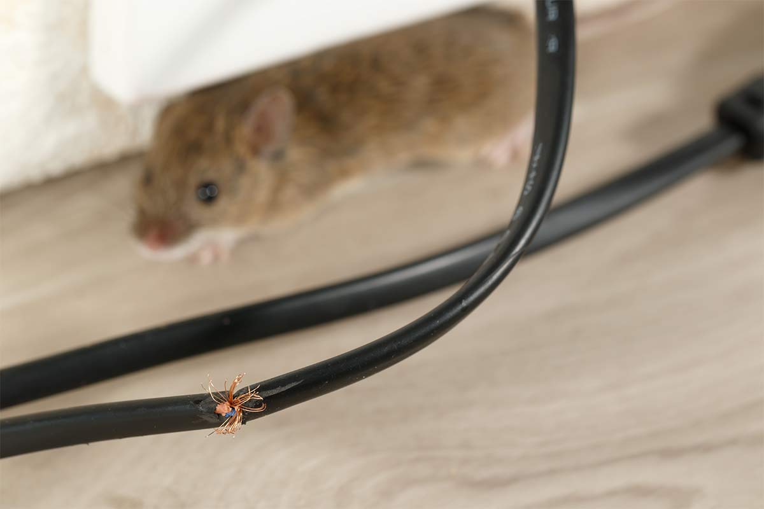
lens-to-brown mouse at [332, 128] distance	7.7 in.
